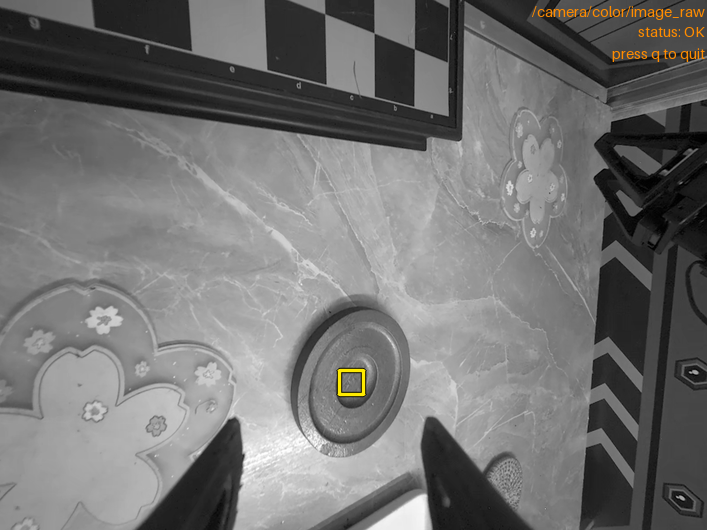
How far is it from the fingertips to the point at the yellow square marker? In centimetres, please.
Approximately 15.4 centimeters.
